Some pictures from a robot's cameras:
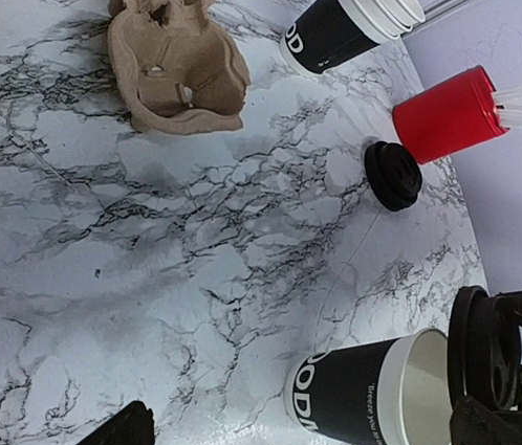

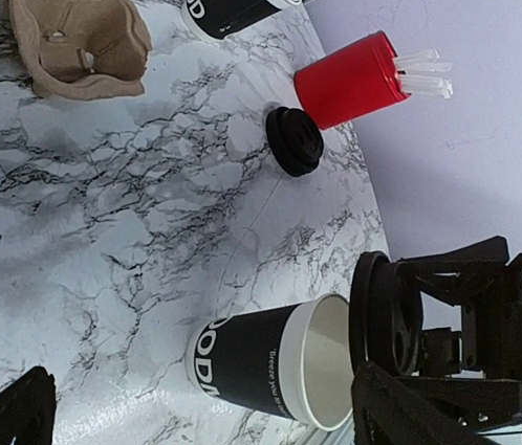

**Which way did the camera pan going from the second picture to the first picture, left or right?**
left

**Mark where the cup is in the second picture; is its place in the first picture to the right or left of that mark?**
right

